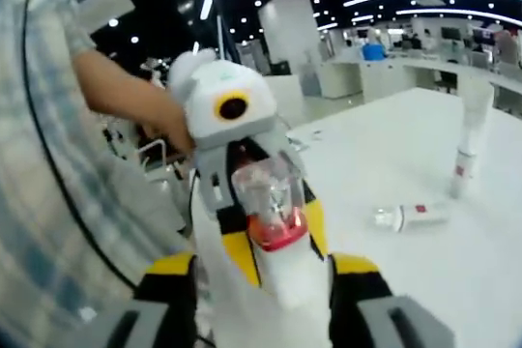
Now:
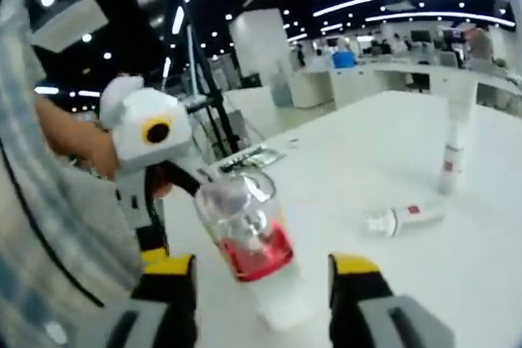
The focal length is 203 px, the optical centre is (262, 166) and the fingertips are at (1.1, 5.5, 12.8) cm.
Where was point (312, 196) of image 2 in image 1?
[329, 188]
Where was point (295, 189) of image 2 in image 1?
[314, 180]
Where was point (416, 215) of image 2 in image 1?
[422, 214]
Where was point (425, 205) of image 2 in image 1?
[433, 206]
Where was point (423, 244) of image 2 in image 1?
[426, 243]
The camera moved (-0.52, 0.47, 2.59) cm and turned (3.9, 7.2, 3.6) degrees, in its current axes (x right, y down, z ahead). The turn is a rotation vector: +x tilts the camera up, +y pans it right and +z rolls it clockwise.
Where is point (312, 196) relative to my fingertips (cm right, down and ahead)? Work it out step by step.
Same point in image 1: (329, 188)
Lens distortion: small
Without the rotation = (329, 188) rotated by (-3.9, -7.2, -3.6) degrees = (304, 198)
Disparity in x = 304 − 312 = -8 px, too small to triangulate
Depth by eye ≈ 33.1 cm
Right of the camera ≈ 8.5 cm
Down from the camera ≈ 5.0 cm
Offset = (right, down, depth) − fingertips = (8.5, 5.0, 33.1) − (1.1, 5.5, 12.8) = (7.4, -0.5, 20.3) cm
Is that point where the fingertips would close? no
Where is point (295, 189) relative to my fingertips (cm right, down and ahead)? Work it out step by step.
Same point in image 1: (314, 180)
Lens distortion: small
Without the rotation = (314, 180) rotated by (-3.9, -7.2, -3.6) degrees = (289, 191)
Disparity in x = 289 − 295 = -6 px, too small to triangulate
Depth by eye ≈ 36.1 cm
Right of the camera ≈ 6.0 cm
Down from the camera ≈ 4.2 cm
Offset = (right, down, depth) − fingertips = (6.0, 4.2, 36.1) − (1.1, 5.5, 12.8) = (4.9, -1.3, 23.3) cm
Is that point where the fingertips would close? no
